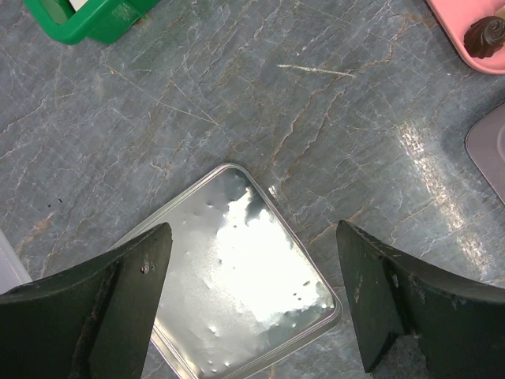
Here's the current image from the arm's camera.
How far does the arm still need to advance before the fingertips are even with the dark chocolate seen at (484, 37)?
about 0.155m
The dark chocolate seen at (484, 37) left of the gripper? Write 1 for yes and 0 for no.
0
